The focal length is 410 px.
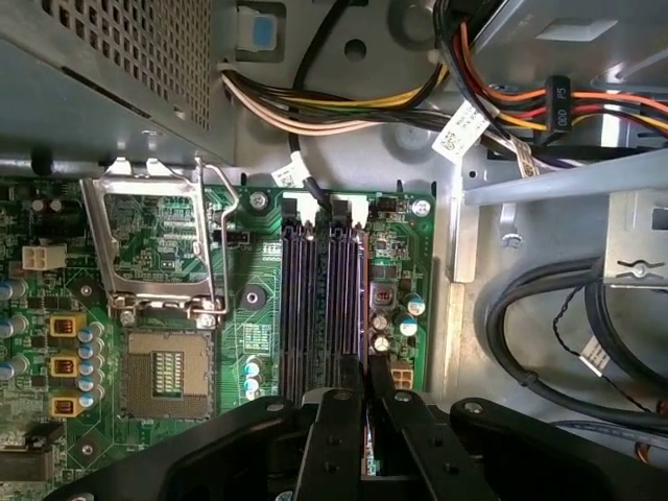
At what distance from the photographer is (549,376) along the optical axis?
0.208 meters

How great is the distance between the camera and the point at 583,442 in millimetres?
90

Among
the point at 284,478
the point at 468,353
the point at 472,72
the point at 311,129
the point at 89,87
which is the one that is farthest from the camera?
the point at 468,353

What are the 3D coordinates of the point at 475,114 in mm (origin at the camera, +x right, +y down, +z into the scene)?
(52, -52, 152)

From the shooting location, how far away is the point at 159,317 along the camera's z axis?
0.607 ft

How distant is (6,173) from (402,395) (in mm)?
194

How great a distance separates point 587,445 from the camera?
0.291 ft

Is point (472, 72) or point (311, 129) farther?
point (311, 129)

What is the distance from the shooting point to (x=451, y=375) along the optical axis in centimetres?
20.5

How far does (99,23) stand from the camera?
76 millimetres

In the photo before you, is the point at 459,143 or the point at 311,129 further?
the point at 311,129

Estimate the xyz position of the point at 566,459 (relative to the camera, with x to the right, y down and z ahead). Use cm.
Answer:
(4.8, 4.3, 8.5)

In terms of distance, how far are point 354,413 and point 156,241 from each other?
0.401 ft

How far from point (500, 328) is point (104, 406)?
0.624 feet

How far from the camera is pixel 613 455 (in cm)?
8.5

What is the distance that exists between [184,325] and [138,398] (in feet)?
0.134

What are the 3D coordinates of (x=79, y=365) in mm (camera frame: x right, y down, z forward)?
(-112, 48, 179)

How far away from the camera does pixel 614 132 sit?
7.37 inches

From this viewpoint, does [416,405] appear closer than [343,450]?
No

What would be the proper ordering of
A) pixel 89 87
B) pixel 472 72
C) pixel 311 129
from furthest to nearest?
pixel 311 129 > pixel 472 72 > pixel 89 87

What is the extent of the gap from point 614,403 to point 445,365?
0.089m

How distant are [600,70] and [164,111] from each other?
0.154m

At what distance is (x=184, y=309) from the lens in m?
0.181
